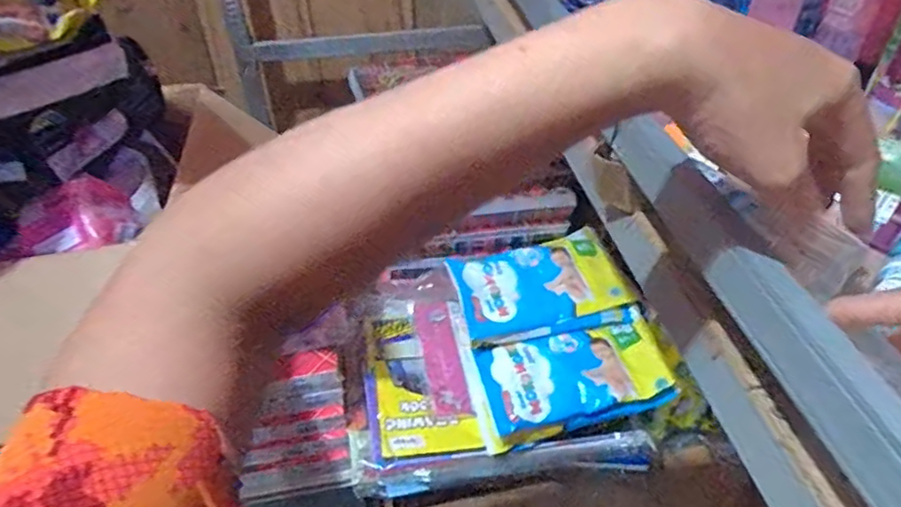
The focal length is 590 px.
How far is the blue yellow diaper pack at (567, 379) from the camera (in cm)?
69.3
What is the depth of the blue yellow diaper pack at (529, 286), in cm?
75.6
